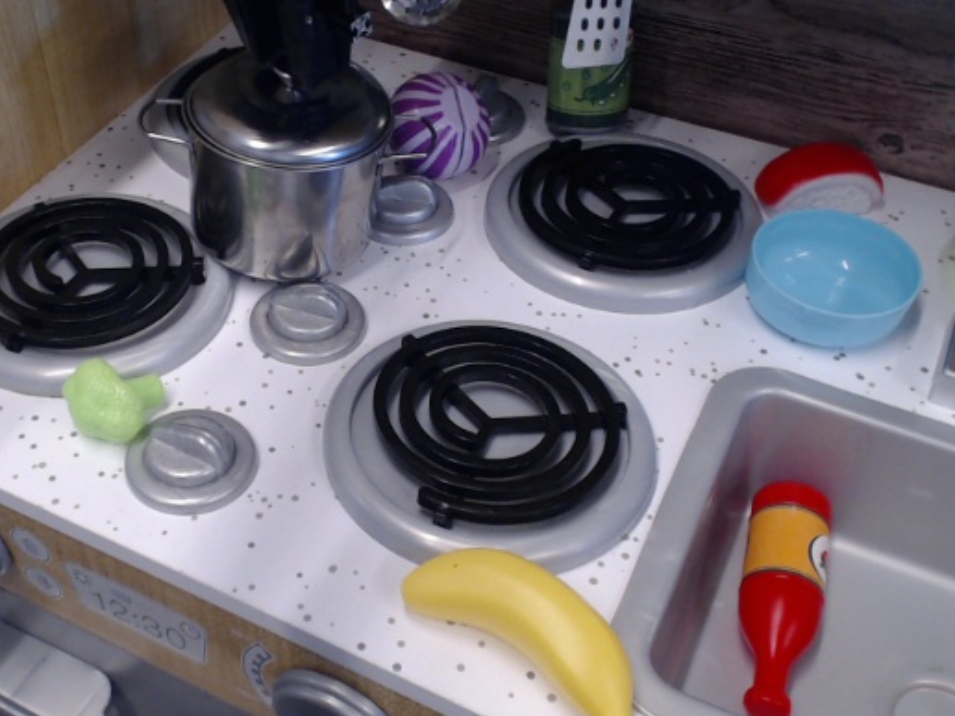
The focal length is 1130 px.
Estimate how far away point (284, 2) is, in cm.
44.7
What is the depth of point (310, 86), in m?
0.48
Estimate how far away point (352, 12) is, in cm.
43.6
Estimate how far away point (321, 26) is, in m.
0.45
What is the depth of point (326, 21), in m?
0.45
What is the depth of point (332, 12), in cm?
44.1
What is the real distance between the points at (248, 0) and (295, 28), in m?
0.04
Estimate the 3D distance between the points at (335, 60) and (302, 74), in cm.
1.8
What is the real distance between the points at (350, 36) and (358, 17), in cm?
0.8
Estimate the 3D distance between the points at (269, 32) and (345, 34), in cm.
7.2
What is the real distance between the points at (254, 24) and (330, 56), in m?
0.04
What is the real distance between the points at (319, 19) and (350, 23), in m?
0.02
